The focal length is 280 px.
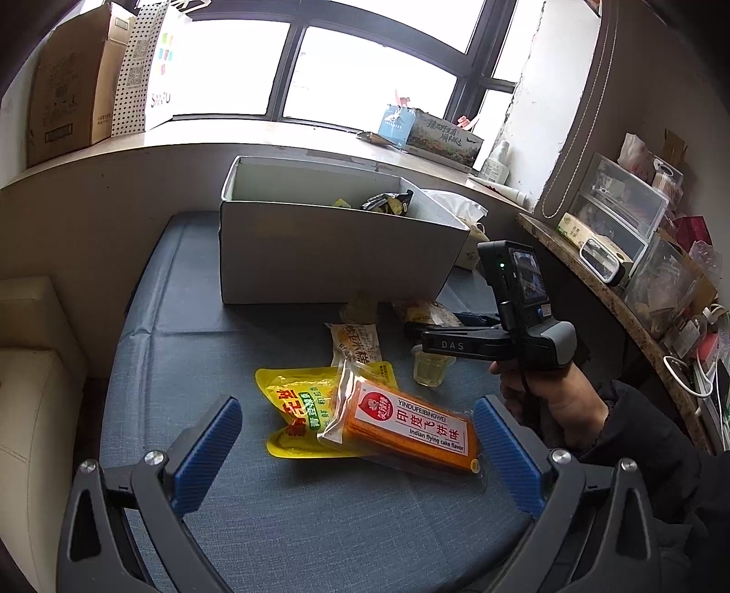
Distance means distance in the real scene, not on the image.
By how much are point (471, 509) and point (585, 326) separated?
126.3 cm

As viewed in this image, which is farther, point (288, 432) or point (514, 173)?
point (514, 173)

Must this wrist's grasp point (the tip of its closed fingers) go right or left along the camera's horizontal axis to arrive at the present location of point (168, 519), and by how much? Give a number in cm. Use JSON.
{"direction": "left", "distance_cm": 4.5}

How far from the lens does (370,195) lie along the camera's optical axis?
0.462 metres

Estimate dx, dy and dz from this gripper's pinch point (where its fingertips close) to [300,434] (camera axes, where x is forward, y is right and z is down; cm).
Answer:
(5.3, -4.2, 4.8)

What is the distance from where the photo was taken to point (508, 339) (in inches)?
8.31

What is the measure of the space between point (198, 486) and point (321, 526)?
0.132m

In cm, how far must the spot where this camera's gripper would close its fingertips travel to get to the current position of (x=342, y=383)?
9.6

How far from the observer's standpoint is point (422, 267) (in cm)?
34.4

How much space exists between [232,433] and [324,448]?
0.107 meters

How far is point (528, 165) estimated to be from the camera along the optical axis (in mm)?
695

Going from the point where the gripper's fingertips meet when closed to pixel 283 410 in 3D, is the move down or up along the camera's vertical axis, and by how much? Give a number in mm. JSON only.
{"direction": "down", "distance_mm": 34}

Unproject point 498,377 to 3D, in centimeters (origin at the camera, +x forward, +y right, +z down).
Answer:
(32.1, 17.7, 7.7)

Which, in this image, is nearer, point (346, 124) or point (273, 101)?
point (273, 101)

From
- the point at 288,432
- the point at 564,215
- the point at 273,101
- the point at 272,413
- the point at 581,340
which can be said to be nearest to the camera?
the point at 288,432

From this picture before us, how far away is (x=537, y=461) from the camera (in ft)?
0.212

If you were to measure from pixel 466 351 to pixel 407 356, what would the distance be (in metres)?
0.085

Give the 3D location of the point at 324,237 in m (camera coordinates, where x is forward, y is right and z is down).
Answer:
(0.271, -0.036, -0.079)

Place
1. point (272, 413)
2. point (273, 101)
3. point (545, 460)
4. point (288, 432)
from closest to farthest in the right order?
point (545, 460), point (288, 432), point (272, 413), point (273, 101)

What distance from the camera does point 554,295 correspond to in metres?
1.087

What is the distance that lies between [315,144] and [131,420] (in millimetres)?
567

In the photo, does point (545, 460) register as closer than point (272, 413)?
Yes

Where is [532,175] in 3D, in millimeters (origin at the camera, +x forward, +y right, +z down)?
(687, 550, -448)

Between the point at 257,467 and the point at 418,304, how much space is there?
0.265 metres

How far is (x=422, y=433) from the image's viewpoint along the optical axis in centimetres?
21.0

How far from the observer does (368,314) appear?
332mm

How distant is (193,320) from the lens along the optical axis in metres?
0.257
